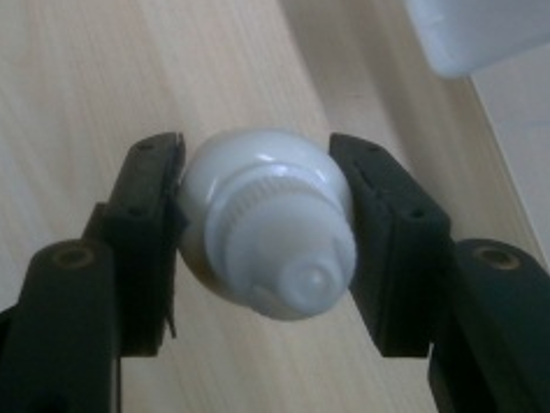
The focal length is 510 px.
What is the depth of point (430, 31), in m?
0.13
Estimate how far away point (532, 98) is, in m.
0.19
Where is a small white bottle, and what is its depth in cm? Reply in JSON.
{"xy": [265, 240], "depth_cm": 7.1}
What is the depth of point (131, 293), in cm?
7.5
